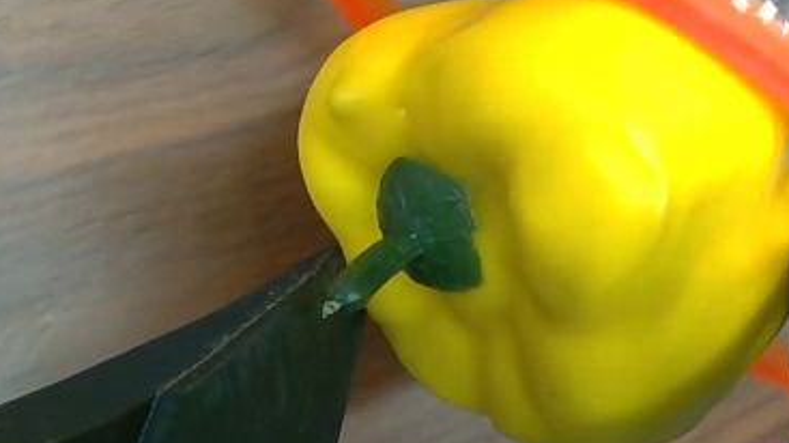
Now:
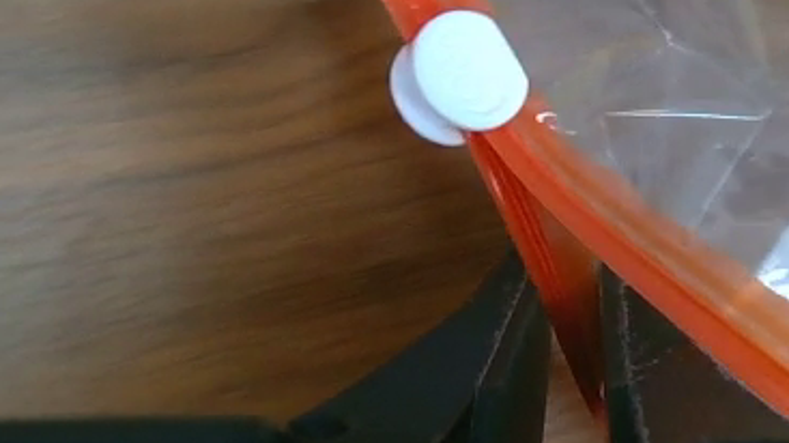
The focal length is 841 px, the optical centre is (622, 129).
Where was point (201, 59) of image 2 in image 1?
[228, 49]
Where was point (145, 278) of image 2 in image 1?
[205, 218]
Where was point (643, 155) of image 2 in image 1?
hidden
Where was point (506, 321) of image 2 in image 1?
on the gripper
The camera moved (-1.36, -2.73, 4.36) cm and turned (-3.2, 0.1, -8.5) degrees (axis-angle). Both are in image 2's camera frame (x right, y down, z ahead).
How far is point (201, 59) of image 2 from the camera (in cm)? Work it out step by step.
In image 1: (228, 49)
Lens distortion: small
Corrected for the turn = (228, 49) rotated by (3.2, -0.1, 8.5) degrees = (243, -57)
Parallax in y = -57 - 59 = -116 px
Pixels from centre = -57 - 129 = -186 px
Depth = (focal length · move down - pixels from centre · move ahead) / parallax = (841 · (-2.73) - (-186) · 4.36) / (-116) = (-2295.93 - (-810.96)) / (-116) = -1484.97 / (-116) = 12.8 cm
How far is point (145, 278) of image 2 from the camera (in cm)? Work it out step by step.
In image 1: (205, 218)
Lens distortion: small
Corrected for the turn = (205, 218) rotated by (3.2, -0.1, 8.5) degrees = (199, 108)
Parallax in y = 108 - 278 = -170 px
Pixels from centre = 108 - 129 = -21 px
Depth = (focal length · move down - pixels from centre · move ahead) / parallax = (841 · (-2.73) - (-21) · 4.36) / (-170) = (-2295.93 - (-91.56)) / (-170) = -2204.37 / (-170) = 13.0 cm
